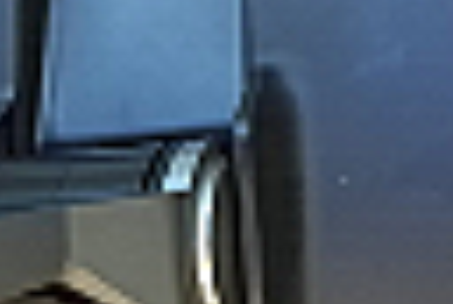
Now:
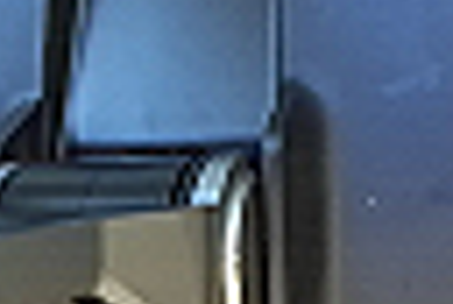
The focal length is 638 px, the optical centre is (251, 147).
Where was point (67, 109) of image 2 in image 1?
[42, 105]
